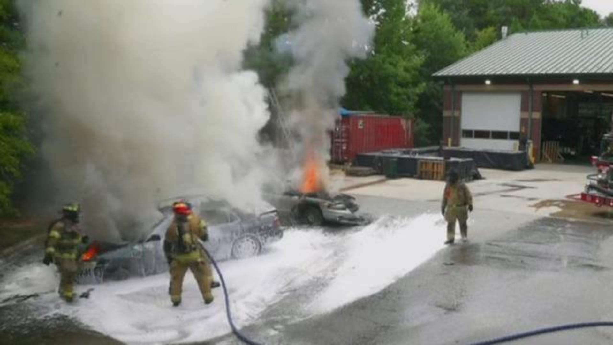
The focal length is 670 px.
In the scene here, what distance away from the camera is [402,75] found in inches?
1222

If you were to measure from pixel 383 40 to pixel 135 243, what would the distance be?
72.5 ft

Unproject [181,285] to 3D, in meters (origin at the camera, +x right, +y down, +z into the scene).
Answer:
(-1.69, 1.53, 9.01)

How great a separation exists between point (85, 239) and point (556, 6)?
5744 cm

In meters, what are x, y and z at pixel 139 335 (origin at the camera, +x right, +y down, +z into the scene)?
(-2.00, 1.94, 7.94)

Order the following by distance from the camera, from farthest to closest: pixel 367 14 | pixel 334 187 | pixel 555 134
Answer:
pixel 555 134 > pixel 367 14 > pixel 334 187

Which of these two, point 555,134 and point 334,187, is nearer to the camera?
point 334,187

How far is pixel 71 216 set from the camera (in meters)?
9.25

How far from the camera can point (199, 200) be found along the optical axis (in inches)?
450

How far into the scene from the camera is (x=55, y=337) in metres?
7.91

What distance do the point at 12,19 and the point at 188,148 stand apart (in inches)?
194

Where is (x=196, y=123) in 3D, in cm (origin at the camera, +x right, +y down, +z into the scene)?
(-210, -93, 1276)

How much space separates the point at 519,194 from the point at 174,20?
42.5ft

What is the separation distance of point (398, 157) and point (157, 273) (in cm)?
1595

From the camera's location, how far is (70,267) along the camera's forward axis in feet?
30.0

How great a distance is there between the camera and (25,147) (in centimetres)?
1310

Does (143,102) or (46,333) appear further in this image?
(143,102)

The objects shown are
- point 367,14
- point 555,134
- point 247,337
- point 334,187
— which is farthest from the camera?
point 555,134

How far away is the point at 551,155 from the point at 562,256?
21314mm

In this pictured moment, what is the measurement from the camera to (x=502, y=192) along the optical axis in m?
20.9

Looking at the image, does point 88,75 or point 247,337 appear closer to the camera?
point 247,337

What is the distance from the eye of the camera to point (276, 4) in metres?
19.1

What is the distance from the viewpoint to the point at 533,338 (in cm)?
766
